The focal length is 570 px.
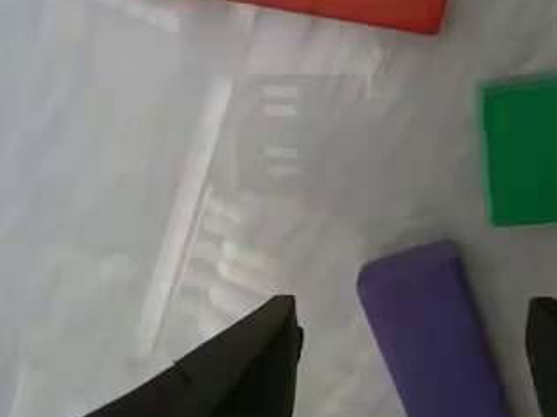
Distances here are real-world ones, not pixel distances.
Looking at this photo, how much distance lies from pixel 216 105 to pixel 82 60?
34 millimetres

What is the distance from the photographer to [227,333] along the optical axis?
0.090 m

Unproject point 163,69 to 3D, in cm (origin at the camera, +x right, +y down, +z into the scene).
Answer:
(-2.7, -3.3, 14.1)

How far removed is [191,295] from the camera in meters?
0.160

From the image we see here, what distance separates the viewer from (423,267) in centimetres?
13.0

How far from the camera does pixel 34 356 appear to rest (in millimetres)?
179

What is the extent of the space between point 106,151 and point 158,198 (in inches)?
0.68

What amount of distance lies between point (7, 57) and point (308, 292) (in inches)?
3.73

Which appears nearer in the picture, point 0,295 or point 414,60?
point 414,60

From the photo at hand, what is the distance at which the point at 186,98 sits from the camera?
142 mm

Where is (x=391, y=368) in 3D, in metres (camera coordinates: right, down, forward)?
(0.028, 0.039, 0.138)

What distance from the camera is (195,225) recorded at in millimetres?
153

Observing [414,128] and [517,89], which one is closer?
[517,89]

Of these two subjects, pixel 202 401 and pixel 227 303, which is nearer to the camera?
pixel 202 401

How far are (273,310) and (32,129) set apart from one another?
3.55 inches

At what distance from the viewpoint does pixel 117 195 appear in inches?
6.10

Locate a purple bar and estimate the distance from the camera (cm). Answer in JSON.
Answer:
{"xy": [446, 382], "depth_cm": 13.5}

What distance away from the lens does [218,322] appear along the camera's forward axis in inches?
6.33
